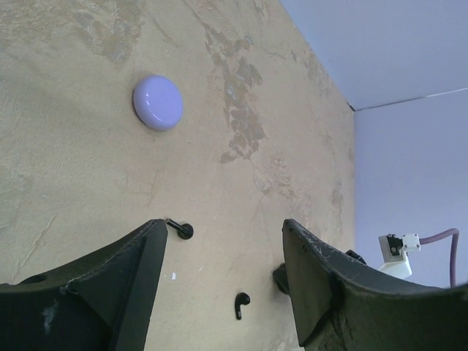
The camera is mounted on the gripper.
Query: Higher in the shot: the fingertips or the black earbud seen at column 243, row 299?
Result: the fingertips
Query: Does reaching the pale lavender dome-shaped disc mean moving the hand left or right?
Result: left
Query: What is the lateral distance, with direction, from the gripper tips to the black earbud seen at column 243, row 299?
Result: 0.6 inches to the right
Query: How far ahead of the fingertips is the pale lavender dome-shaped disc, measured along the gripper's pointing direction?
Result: around 5.4 inches
